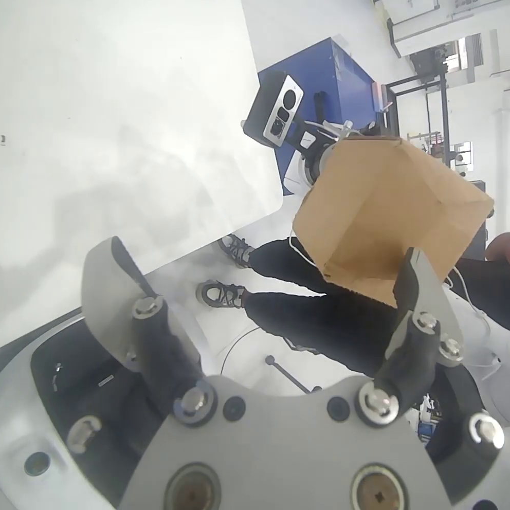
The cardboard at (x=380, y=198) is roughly 10.2 cm across.
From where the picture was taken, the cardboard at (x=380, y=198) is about 12.5 cm away.
